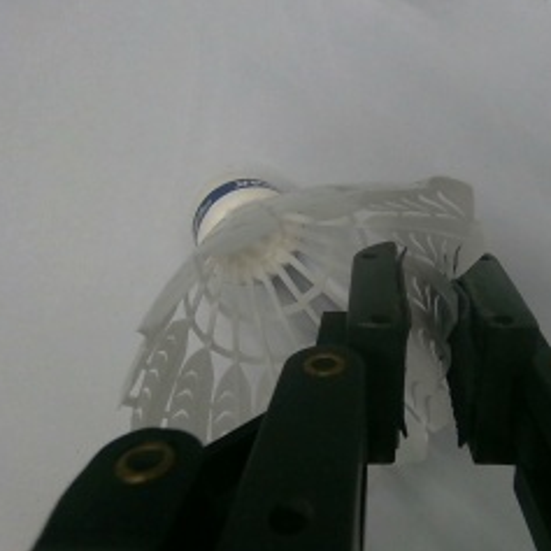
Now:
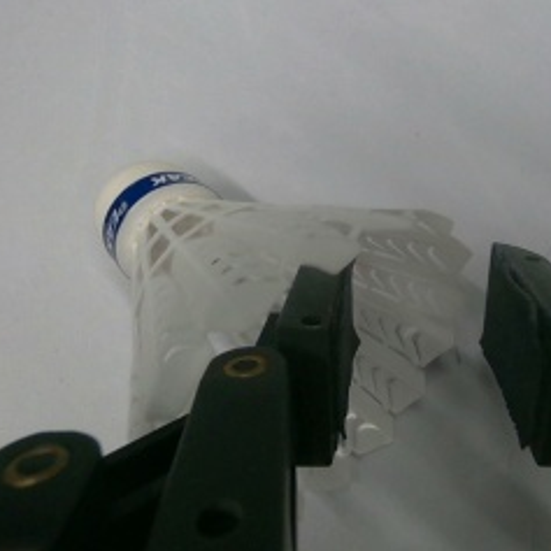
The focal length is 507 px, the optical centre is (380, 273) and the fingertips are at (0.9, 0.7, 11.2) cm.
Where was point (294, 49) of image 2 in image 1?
[372, 79]
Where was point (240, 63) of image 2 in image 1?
[323, 89]
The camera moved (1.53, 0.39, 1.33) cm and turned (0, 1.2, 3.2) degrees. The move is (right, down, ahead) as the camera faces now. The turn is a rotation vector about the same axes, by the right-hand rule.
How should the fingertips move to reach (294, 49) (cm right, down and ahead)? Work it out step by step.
Same point in image 1: (372, 79)
Lens distortion: small
Corrected for the turn = (372, 79) rotated by (0, -1.2, -3.2) degrees = (351, 80)
Disparity in x = 351 - 294 = 57 px
Pixels from centre = 351 - 380 = -29 px
Depth = (focal length × move right - pixels from centre × move ahead) / disparity = (507 × 1.53 - (-29) × 1.33) / 57 = (775.71 - (-38.57)) / 57 = 814.28 / 57 = 14.3 cm
Right of the camera = (x - centre x) × depth / focal length = (294 - 380) × 14.3 / 507 = -2.4 cm
Down from the camera = (y - centre y) × depth / focal length = (49 - 273) × 14.3 / 507 = -6.3 cm
From the fingertips = (right, down, depth) - fingertips = (-2.4, -6.3, 14.3) - (0.9, 0.7, 11.2) = (-3.3, -7.0, 3.1) cm
Would closing now pinch that exact spot? no
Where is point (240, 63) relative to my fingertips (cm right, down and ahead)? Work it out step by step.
Same point in image 1: (323, 89)
Lens distortion: small
Corrected for the turn = (323, 89) rotated by (0, -1.2, -3.2) degrees = (302, 92)
Disparity in x = 302 - 240 = 62 px
Pixels from centre = 302 - 380 = -78 px
Depth = (focal length × move right - pixels from centre × move ahead) / disparity = (507 × 1.53 - (-78) × 1.33) / 62 = (775.71 - (-103.74)) / 62 = 879.45 / 62 = 14.2 cm
Right of the camera = (x - centre x) × depth / focal length = (240 - 380) × 14.2 / 507 = -3.9 cm
Down from the camera = (y - centre y) × depth / focal length = (63 - 273) × 14.2 / 507 = -5.9 cm
From the fingertips = (right, down, depth) - fingertips = (-3.9, -5.9, 14.2) - (0.9, 0.7, 11.2) = (-4.8, -6.6, 3.0) cm
Would closing now pinch that exact spot? no
